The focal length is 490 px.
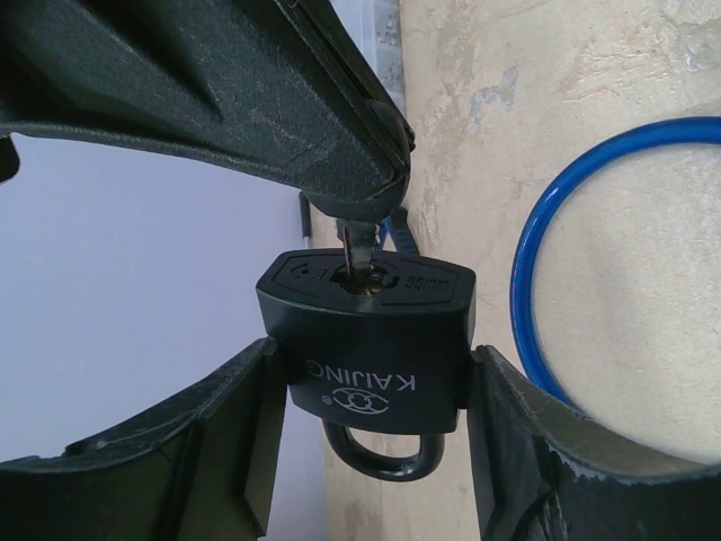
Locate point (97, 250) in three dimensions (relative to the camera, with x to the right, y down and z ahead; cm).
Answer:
(-32.8, -2.5, 63.8)

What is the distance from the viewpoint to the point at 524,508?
0.08 m

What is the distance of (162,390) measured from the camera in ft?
2.03

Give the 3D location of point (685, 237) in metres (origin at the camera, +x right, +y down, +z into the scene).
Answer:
(0.154, -0.016, 0.217)

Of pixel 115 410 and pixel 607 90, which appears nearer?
pixel 607 90

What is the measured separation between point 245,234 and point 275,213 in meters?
0.06

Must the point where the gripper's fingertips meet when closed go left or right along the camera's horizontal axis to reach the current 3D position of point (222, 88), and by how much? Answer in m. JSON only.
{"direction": "left", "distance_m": 0.033}

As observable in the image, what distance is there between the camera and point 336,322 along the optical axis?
0.12 metres

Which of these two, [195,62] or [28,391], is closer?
[195,62]

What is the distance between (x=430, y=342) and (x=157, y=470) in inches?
2.66

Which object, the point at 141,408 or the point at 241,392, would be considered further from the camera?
the point at 141,408

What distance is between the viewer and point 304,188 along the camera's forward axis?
0.11 meters

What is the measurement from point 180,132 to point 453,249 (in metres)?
0.31

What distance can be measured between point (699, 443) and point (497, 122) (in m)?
0.24

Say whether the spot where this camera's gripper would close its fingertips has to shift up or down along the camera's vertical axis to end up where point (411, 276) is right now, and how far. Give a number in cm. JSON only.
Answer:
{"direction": "up", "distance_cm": 2.3}

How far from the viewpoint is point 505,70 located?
34.2 centimetres

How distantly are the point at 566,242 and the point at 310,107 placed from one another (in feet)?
0.76

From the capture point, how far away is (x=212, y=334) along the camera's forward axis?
66.1cm

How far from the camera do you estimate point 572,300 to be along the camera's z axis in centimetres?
27.7

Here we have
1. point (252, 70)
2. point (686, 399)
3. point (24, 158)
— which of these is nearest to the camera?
point (252, 70)

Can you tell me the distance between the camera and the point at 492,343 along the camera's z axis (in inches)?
13.52

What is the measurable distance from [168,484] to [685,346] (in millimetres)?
230

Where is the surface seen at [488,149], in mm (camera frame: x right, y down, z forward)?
(96, -91, 357)

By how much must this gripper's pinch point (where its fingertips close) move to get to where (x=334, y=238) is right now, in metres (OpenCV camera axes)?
(-0.040, -0.068, 0.507)

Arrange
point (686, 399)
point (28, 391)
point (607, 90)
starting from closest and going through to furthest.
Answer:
1. point (686, 399)
2. point (607, 90)
3. point (28, 391)

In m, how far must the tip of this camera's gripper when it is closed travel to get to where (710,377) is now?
0.16

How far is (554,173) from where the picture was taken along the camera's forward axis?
0.968ft
